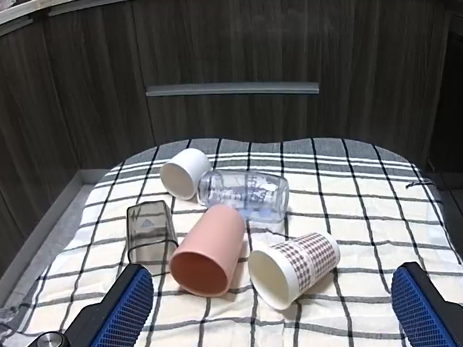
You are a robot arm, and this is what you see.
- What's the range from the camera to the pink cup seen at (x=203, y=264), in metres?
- Around 0.409 metres.
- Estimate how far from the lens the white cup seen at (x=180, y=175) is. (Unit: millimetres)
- Around 547 millimetres.
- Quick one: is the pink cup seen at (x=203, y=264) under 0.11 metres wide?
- Yep.
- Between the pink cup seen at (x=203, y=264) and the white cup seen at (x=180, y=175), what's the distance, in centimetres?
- Around 18.3 centimetres.
